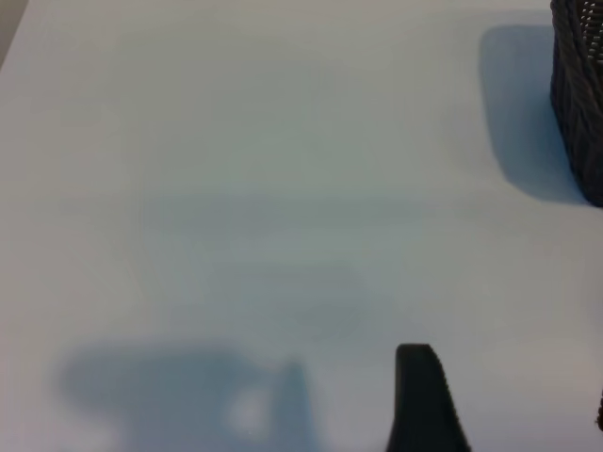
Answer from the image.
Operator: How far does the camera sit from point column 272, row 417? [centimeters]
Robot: approx. 24.2 cm
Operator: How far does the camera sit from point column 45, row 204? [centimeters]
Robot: approx. 30.3 cm
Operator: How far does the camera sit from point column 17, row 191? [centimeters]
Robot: approx. 30.8 cm
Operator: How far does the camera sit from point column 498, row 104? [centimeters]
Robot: approx. 35.9 cm
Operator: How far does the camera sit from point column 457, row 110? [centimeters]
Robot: approx. 35.5 cm
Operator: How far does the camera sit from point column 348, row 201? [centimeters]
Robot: approx. 31.0 cm
